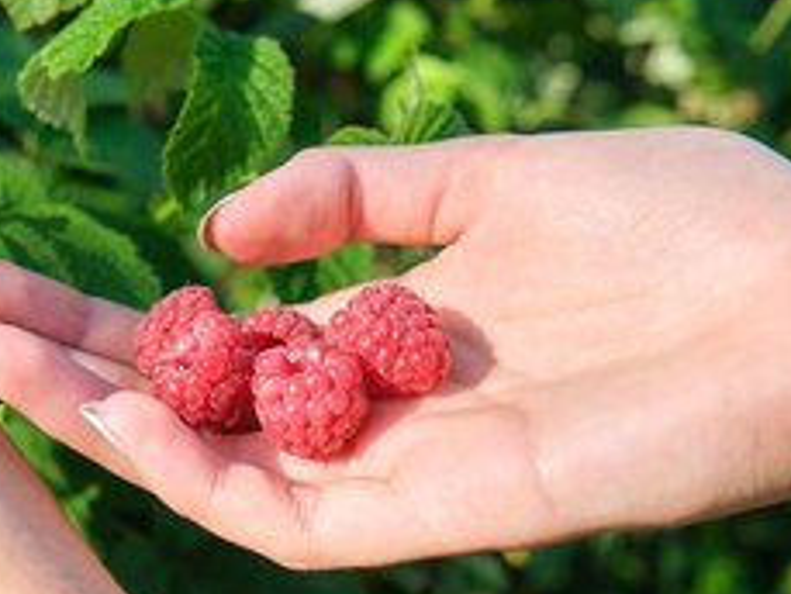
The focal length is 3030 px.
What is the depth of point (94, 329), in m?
0.450
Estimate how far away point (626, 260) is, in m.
0.458
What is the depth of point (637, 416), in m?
0.432
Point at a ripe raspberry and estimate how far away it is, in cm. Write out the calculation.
Location: (198, 360)
Opposite edges: (160, 298), (236, 429)
Size in the image = sqrt((236 - 160)^2 + (429 - 298)^2) = 151 px
Physical size: about 2.2 cm
Depth = focal length * physical size / size in the image = 3030 * 2.2 / 151 = 44.1 cm
